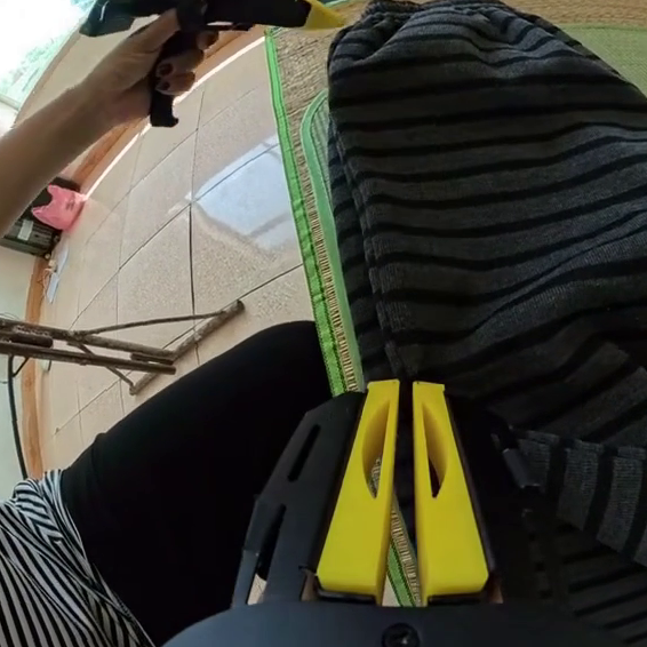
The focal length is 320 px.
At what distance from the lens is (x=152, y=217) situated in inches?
61.79

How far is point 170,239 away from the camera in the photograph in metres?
1.422

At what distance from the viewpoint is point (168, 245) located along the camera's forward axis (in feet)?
4.665

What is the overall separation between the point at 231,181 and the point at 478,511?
146.4cm

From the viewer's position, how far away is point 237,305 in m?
1.090

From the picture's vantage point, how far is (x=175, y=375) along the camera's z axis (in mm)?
1159

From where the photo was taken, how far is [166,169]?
64.46 inches

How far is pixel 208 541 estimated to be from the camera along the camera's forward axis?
0.236 metres

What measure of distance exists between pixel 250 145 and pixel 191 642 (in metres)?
1.547

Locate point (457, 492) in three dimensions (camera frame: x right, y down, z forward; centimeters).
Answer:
(3.1, 4.0, 6.5)

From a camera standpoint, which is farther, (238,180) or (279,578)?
(238,180)

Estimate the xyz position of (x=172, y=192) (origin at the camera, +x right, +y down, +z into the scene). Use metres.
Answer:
(-0.771, -0.665, 1.529)

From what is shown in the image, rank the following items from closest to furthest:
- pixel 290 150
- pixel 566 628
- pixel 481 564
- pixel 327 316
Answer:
1. pixel 566 628
2. pixel 481 564
3. pixel 327 316
4. pixel 290 150

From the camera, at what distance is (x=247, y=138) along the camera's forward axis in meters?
1.344

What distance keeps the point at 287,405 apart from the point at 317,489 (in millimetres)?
205

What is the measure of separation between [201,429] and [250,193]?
44.64 inches

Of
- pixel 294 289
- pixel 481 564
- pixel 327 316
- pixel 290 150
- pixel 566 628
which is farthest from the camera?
pixel 294 289

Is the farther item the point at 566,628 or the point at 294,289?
the point at 294,289

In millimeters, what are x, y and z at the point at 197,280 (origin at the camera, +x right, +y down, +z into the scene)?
(-495, -177, 1255)

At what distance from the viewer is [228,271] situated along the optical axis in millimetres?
1177

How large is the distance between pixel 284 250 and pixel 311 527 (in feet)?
3.463

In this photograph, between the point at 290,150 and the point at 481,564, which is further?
the point at 290,150

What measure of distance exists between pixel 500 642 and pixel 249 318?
1082 mm
